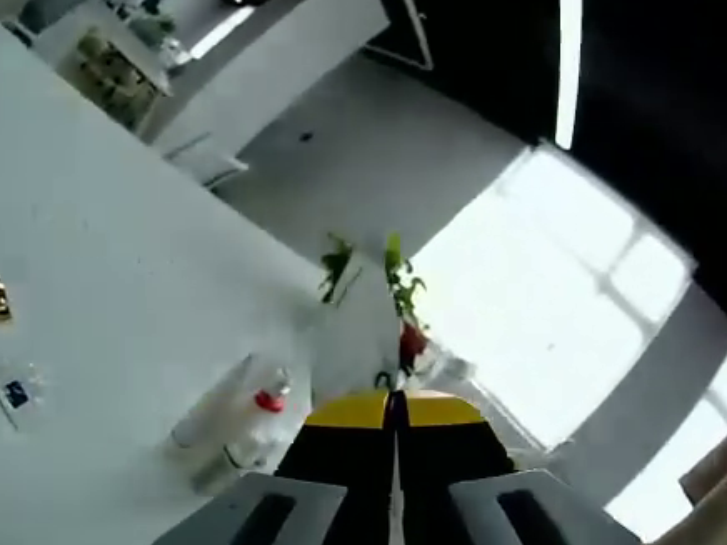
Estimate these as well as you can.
(1) How far does pixel [304, 129] lie from the point of view of this shot? Tell me briefly.
Solution: 3.25 m from the camera.
(2) Tell me if pixel [150, 412] is nearer to the camera than 0.1 m.
Solution: no
(3) Where along the depth axis is pixel [556, 199], counting from the camera? Tell me briefly.
Solution: 2.34 m, roughly.
(4) Hey, which is nearer the camera, pixel [496, 170] or pixel [397, 75]? Tell me briefly.
Solution: I'd say pixel [496, 170].
(5) What's the distance between pixel [496, 170] and pixel [456, 307]? Tell me briefly.
Solution: Straight line: 1.12 m.
(6) In this picture, how far from the camera is pixel [402, 219]? Tell me briefly.
Solution: Approximately 2.70 m.
(7) what depth is pixel [456, 307] at
Tell me briefly.
Solution: I'd say 2.42 m.
(8) Using depth, how far is pixel [397, 75] from pixel [304, 129]? Tell me briefly.
Solution: Roughly 1.09 m in a straight line.
